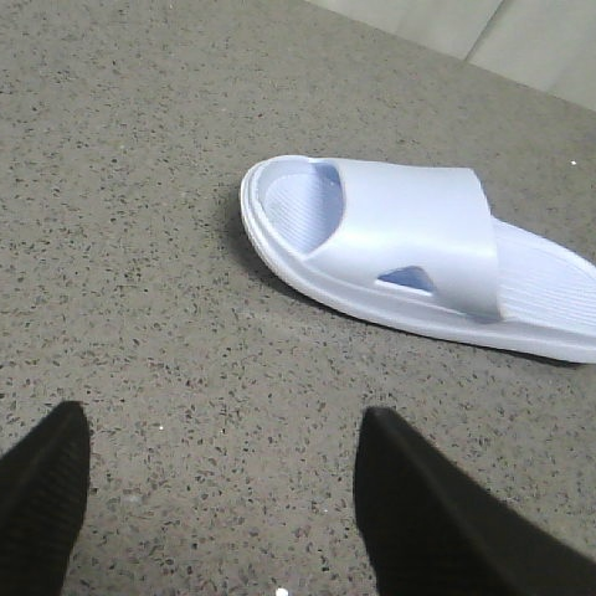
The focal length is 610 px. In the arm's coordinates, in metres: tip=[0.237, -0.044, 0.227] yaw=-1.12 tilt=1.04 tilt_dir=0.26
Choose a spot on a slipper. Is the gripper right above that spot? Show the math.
Slipper: at (400, 247)
Spot straight below the gripper: (103, 578)
Offset right in the picture ≈ 0.116 m
Offset up in the picture ≈ 0.146 m
Picture right, in the arm's axes = (cos(yaw), sin(yaw)) = (cos(-1.12), sin(-1.12)) = (0.436, -0.900)
Picture up, in the arm's axes = (-sin(yaw), cos(yaw)) = (0.900, 0.436)
Move = offset right × picture right + offset up × picture up = 0.116 × (0.436, -0.900) + 0.146 × (0.900, 0.436) = (0.182, -0.041) m
Goal = tip + move = (0.237, -0.044) + (0.182, -0.041) = (0.419, -0.085) m
Length of the move = √(0.182² + (-0.041)²) = 0.187 m
Lined up (within 0.02 m)? 0.187 ≥ 0.02, so no
